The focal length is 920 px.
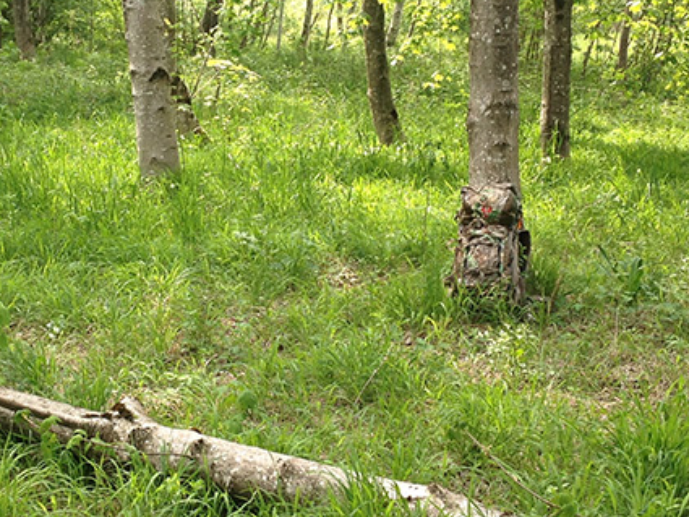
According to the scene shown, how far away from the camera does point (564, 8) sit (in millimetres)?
8961

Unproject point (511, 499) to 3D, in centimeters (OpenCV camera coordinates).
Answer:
(61, 90, 360)

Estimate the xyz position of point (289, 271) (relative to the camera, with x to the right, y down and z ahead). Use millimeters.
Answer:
(-357, 75, 5710)

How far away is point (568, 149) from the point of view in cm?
925

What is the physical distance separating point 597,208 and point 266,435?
161 inches

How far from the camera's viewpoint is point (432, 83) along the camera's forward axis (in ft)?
32.1

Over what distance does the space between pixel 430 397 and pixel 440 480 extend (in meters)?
0.62

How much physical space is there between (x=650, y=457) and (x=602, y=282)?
82.6 inches

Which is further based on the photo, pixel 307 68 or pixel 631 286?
pixel 307 68

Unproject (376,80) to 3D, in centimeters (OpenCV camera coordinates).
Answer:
(31, -183, 936)

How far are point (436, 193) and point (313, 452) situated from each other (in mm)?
3846

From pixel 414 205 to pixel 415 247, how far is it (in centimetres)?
93

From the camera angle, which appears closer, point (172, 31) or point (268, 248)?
point (268, 248)

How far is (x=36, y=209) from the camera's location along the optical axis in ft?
20.7

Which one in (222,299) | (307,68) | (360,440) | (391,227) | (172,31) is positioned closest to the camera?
(360,440)

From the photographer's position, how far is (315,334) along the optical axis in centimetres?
488

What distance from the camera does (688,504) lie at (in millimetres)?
3594

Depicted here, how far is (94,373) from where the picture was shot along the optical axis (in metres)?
4.23

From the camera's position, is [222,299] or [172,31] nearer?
[222,299]

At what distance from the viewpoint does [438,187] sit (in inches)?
297

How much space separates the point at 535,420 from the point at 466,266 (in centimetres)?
146

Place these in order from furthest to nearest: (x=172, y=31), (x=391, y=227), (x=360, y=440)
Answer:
(x=172, y=31) → (x=391, y=227) → (x=360, y=440)

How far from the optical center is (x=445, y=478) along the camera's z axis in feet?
12.2
